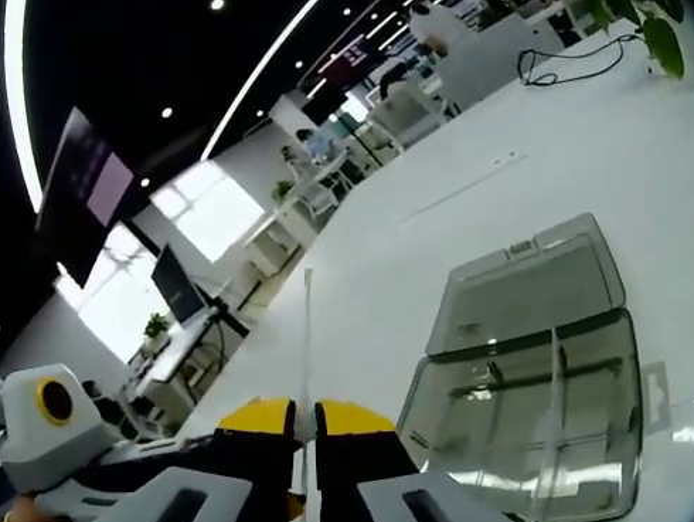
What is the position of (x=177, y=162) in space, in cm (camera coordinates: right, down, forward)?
(-308.0, -187.1, 470.8)

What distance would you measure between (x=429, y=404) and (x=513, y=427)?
0.226 feet

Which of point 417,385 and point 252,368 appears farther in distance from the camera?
point 252,368

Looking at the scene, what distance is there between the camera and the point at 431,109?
1848 mm

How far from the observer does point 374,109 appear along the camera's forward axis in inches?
80.17

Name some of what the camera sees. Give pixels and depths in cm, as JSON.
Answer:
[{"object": "plastic box", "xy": [489, 416], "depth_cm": 18.1}]

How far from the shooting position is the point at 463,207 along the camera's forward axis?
0.45 m

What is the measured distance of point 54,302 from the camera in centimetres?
286.5

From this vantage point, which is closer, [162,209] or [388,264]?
[388,264]

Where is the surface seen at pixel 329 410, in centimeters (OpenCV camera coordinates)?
(-0.5, 5.2, 9.5)

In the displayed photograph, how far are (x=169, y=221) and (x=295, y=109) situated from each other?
3.23 meters

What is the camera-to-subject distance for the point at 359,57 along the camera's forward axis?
231.8cm

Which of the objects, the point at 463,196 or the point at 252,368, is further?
the point at 252,368

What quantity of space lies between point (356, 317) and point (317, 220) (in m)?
3.61

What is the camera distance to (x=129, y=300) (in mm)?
3680

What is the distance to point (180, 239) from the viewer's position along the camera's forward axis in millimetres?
4554

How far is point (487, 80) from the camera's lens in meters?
0.86

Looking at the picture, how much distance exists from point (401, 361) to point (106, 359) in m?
4.78
